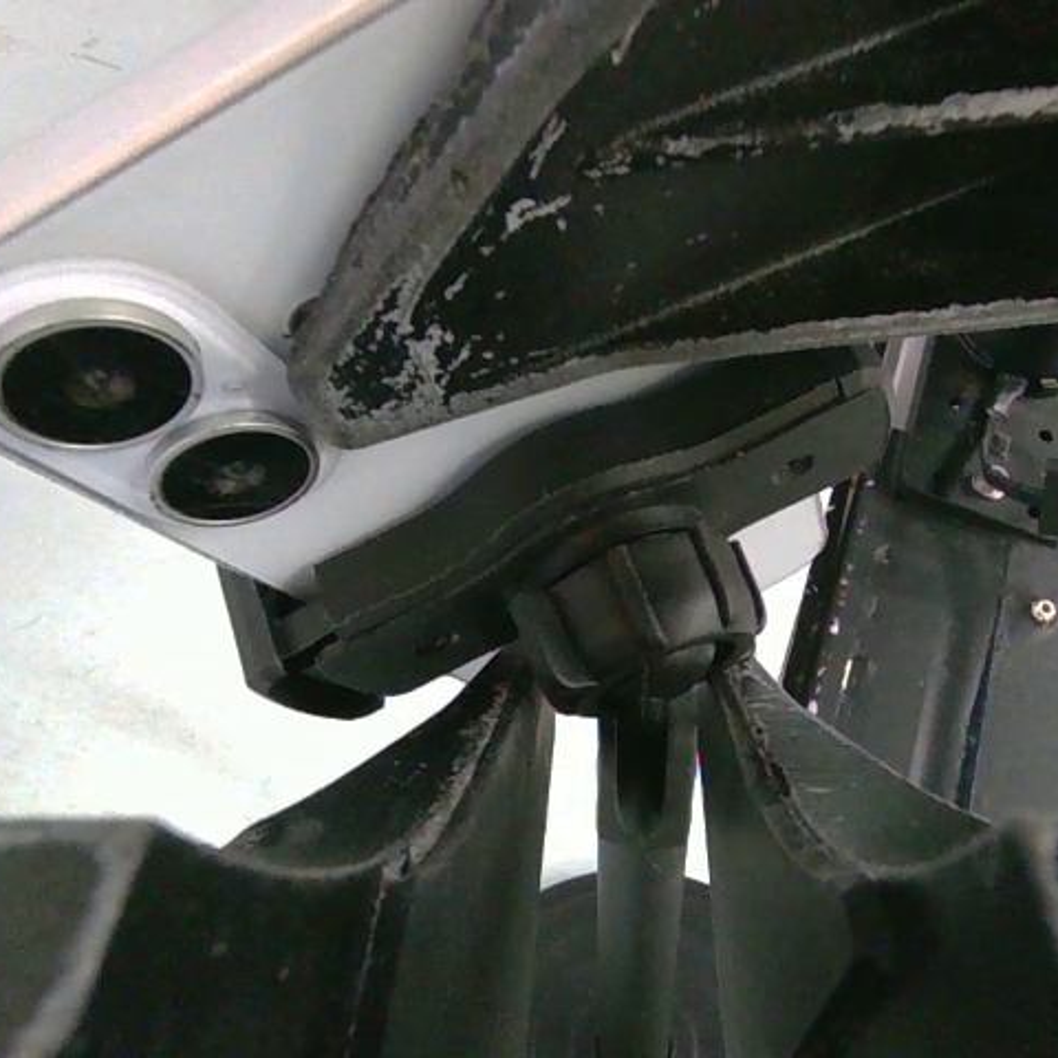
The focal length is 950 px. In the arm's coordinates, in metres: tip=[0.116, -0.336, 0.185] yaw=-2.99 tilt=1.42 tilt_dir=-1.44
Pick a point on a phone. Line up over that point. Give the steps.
Phone: at (95, 285)
Going straight down, the gripper lands at: (615, 643)
Gap right in the image ≈ -0.047 m
Gap up in the image ≈ -0.011 m, ignoring height (the point only appears above the landing spot because of the viewpoint)
Image right, in the arm's axes = (cos(yaw), sin(yaw)) = (cos(-2.99), sin(-2.99)) = (-0.989, -0.151)
Image up, in the arm's axes = (-sin(yaw), cos(yaw)) = (0.151, -0.989)
Move = gap right × image right + gap up × image up = -0.047 × (-0.989, -0.151) + (-0.011) × (0.151, -0.989) = (0.045, 0.018) m
New position = tip + move = (0.116, -0.336) + (0.045, 0.018) = (0.161, -0.318) m
Distance to move = √(0.045² + 0.018²) = 0.048 m
Lined up before moving (within 0.02 m)? 0.048 ≥ 0.02, so no
